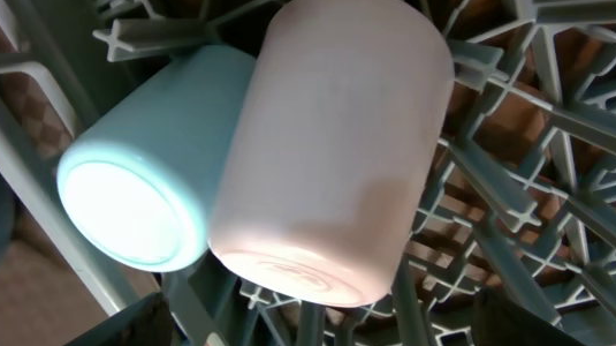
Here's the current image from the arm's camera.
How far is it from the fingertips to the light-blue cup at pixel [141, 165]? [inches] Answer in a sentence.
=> Distance from the claw tips to the light-blue cup at pixel [141, 165] is estimated at 2.8 inches.
